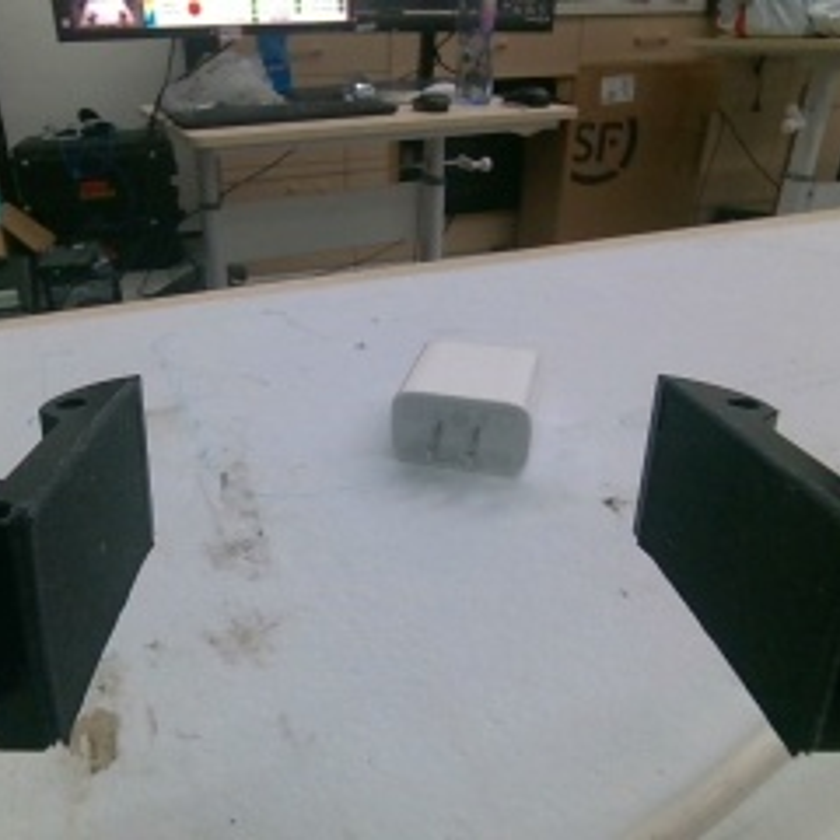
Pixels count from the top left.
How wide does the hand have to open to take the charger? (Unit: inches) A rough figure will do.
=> Approx. 2 inches
